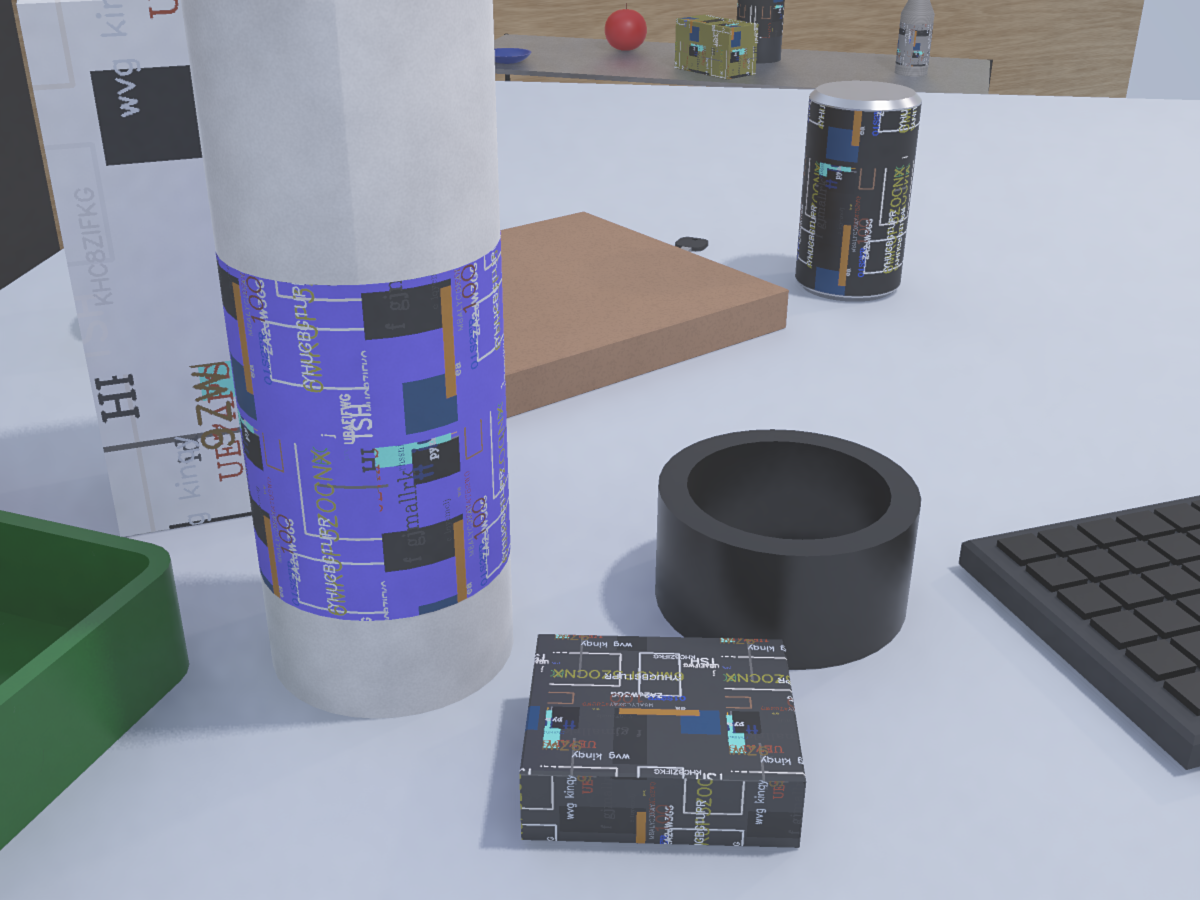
Let me know the depth of the key at (x=692, y=244). Reply in plain English. Somewhere near 35 inches.
Depth to the box at (x=661, y=742), please. Reply in plain English. It's roughly 15 inches from the lens.
How far back from the lens is the can at (x=856, y=189)? Reply in plain English. Roughly 30 inches.
Check if the surface at (x=389, y=563) is closer to camera than the surface at (x=1060, y=187). Yep
Looking at this photo, what's the depth of the surface at (x=433, y=527)? Reply in plain English. 16 inches, roughly.
How do the surface at (x=764, y=725) and the surface at (x=20, y=185) compare, which is closer to the camera? Reply in plain English. The surface at (x=764, y=725) is the nearer one.
Out of the surface at (x=665, y=314) and the surface at (x=1118, y=232), which is closer in? Reply in plain English. Pretty sure it's the surface at (x=665, y=314).
